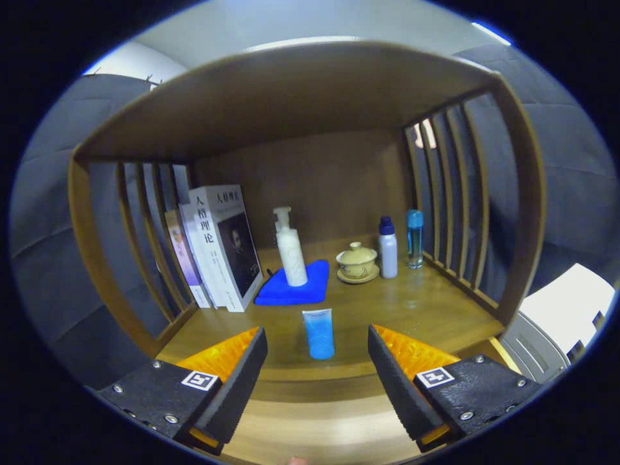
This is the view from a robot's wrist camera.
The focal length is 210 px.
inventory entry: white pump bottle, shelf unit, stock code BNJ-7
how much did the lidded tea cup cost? can't tell from the photo
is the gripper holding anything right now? no, the gripper's jaws are open and empty.
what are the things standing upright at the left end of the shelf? books
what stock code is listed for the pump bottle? the stock code listed is BNJ-7.
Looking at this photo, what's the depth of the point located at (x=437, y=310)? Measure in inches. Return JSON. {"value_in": 10}
